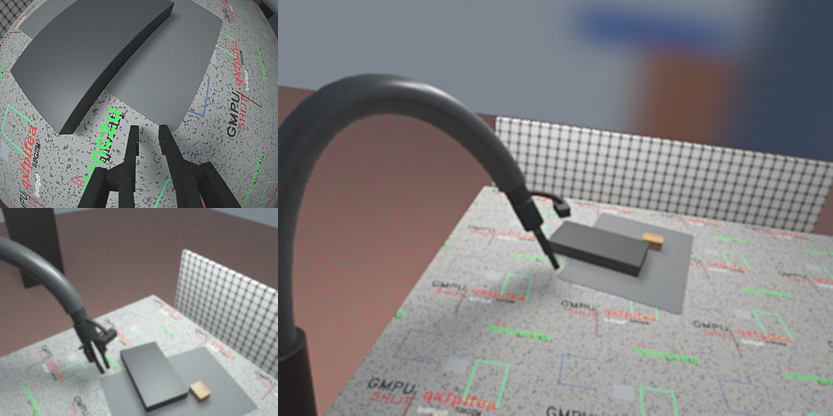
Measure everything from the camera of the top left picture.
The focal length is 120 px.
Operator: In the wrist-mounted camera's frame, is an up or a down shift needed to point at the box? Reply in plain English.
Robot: To face the box head-on, the arm should shift in its camera frame up.
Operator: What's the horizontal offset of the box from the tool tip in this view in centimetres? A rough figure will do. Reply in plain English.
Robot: Lining my fingers up with the box takes a sideways move of 7 centimetres left.
